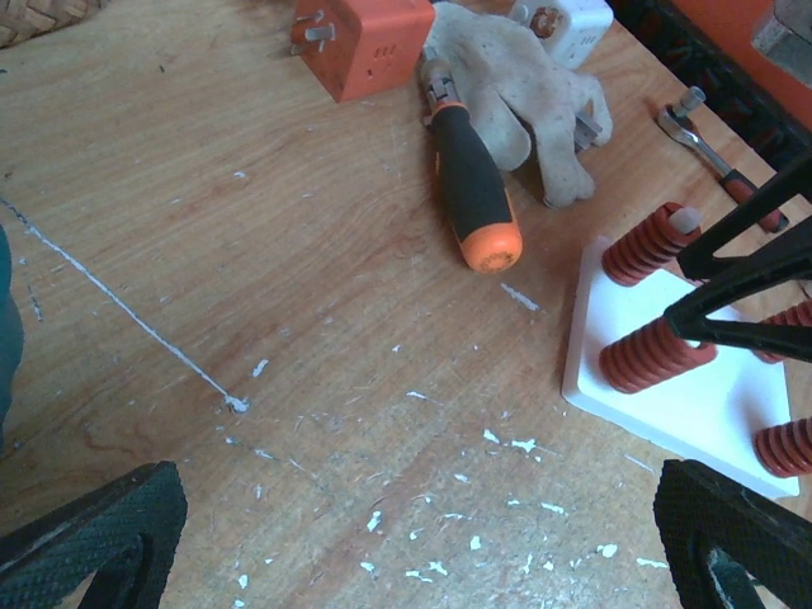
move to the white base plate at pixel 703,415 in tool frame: 170 millimeters to the right, 111 millimeters down, 167 millimeters forward.
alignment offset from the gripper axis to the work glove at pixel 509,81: 61 millimeters to the right, 67 millimeters up.
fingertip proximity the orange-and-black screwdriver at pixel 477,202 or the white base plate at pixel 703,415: The orange-and-black screwdriver.
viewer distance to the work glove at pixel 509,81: 335 millimeters.
